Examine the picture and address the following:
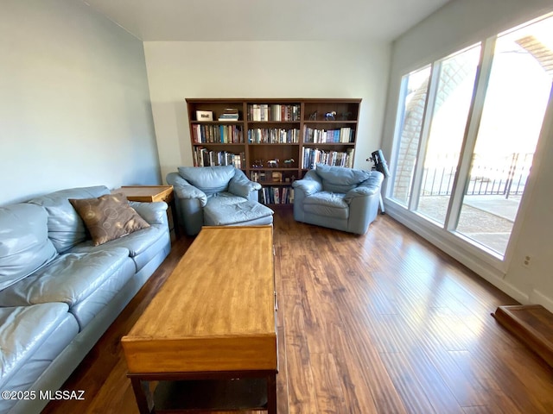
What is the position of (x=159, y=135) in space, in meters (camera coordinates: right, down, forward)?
(-1.93, -1.17, 3.83)

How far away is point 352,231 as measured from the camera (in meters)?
3.02

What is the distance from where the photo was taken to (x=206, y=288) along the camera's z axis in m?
1.26

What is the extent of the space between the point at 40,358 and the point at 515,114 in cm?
376

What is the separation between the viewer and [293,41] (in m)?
3.51

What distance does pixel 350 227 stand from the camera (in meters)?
3.01

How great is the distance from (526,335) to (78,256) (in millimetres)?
2983

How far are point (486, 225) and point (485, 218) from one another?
1.00 feet

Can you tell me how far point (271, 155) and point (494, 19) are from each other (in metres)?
2.91

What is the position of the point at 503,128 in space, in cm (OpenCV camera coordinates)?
(221, -76, 226)

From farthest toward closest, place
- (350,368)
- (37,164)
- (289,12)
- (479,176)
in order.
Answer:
(479,176) → (289,12) → (37,164) → (350,368)

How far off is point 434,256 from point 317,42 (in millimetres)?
3364

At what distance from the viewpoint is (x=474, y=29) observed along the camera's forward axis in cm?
220

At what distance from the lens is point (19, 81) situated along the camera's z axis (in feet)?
5.88

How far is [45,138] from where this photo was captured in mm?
1991

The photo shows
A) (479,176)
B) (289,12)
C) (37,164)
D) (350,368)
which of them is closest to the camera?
(350,368)

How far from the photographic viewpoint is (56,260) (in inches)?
63.5

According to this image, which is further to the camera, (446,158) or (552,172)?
(446,158)

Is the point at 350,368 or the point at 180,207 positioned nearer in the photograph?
the point at 350,368

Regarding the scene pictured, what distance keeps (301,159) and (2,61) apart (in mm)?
3203

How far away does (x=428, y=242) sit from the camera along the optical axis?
282 cm

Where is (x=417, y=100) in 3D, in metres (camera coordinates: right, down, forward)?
(1.97, -1.49, 3.25)
